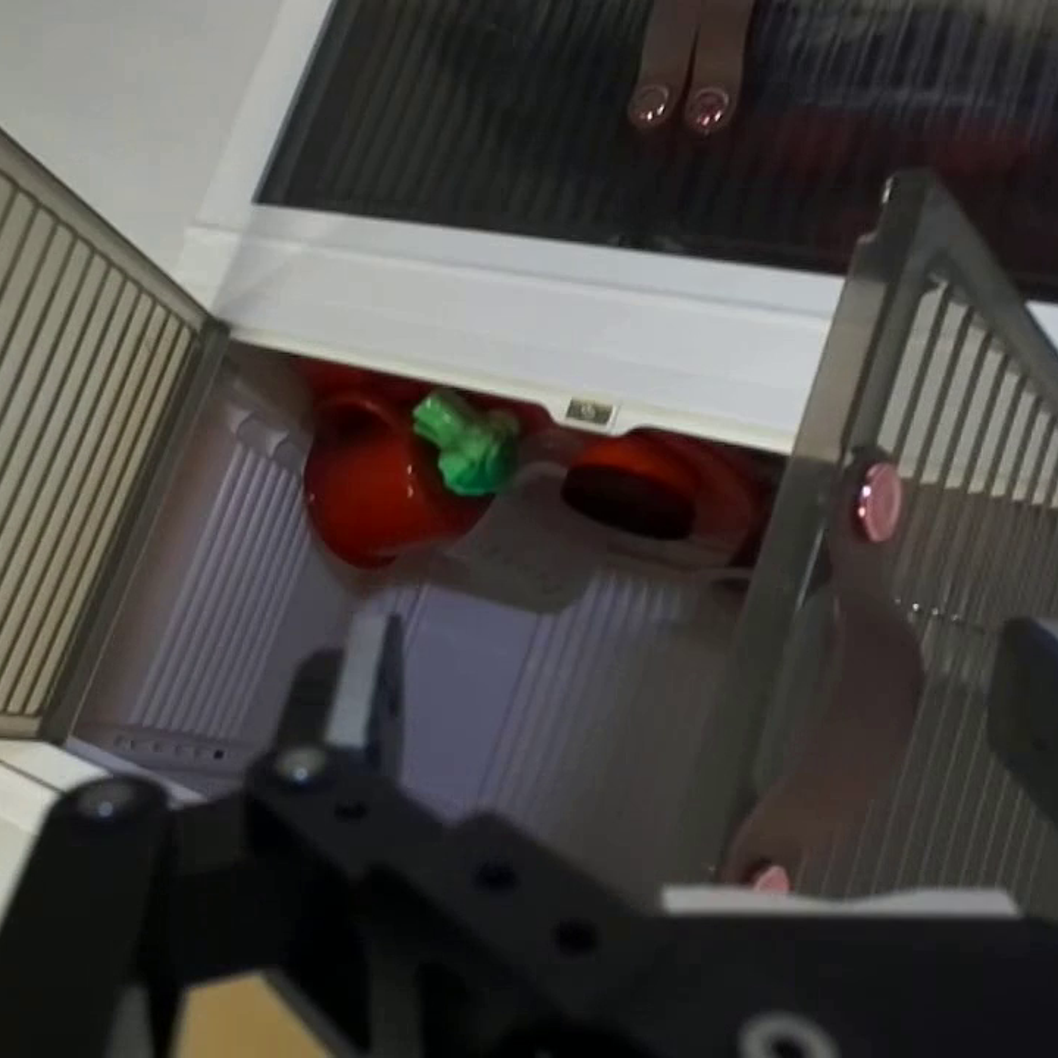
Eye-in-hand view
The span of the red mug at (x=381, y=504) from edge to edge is 9.6 cm.
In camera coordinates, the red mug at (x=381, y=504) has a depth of 62.3 cm.
